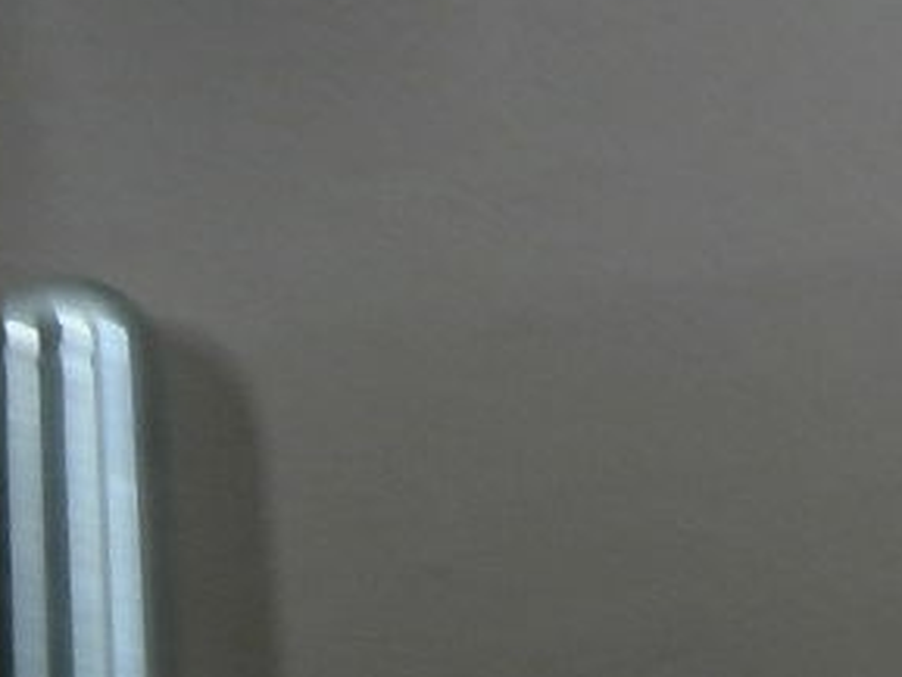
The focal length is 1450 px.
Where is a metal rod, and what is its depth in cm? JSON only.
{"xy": [67, 341], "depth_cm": 20.1}
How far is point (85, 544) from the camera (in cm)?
19.7
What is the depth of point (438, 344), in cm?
21.9
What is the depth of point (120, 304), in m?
0.207
